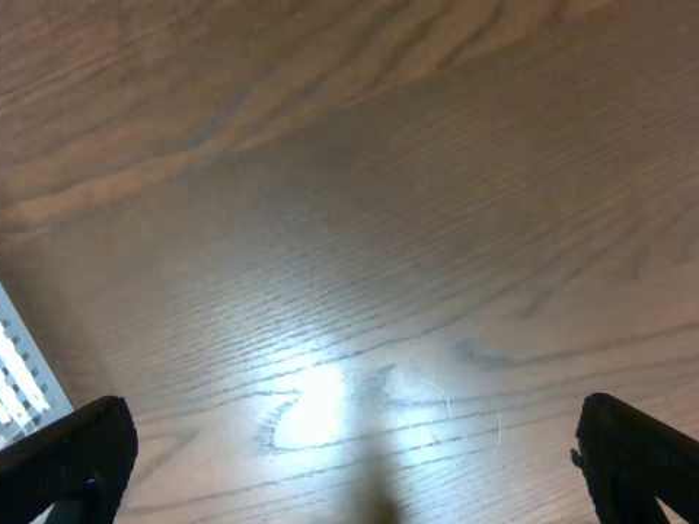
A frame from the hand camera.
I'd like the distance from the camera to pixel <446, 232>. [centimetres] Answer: 32.1 centimetres
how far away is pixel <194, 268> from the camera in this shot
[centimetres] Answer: 33.1 centimetres
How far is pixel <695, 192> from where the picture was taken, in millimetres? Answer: 311 millimetres
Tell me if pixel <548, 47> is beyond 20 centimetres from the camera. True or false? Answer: true
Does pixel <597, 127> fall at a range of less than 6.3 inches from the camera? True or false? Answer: false
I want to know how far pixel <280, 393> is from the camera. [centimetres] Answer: 35.8 centimetres
